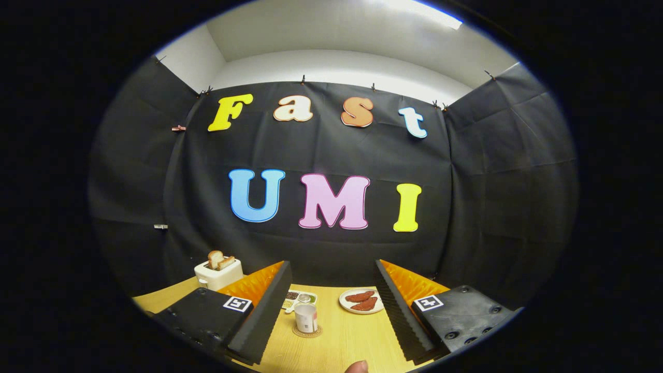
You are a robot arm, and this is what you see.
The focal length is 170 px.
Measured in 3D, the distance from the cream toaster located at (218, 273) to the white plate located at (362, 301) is 55.7 centimetres.
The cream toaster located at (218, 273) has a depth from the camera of 41.0 centimetres.
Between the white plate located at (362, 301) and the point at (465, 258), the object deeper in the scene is the point at (465, 258).
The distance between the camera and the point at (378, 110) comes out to 93.0 centimetres.
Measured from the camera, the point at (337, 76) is 101.8 centimetres away.
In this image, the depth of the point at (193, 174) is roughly 76.9 centimetres.
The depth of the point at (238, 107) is 84.1 centimetres.
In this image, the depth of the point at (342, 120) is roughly 89.3 centimetres.
